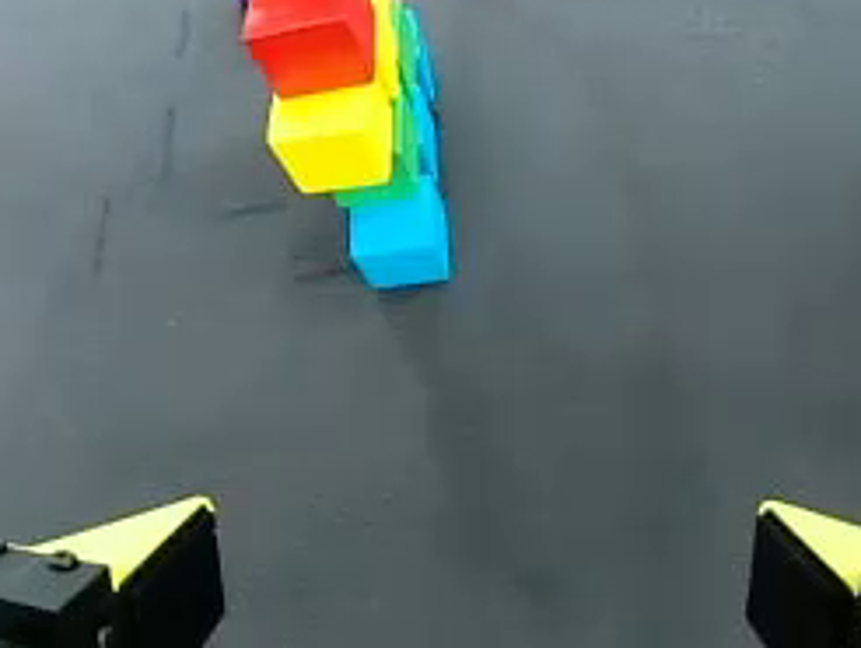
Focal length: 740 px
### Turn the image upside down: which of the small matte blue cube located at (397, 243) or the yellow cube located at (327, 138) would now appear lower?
the yellow cube

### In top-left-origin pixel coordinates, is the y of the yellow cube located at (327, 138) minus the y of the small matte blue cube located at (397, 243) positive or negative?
negative

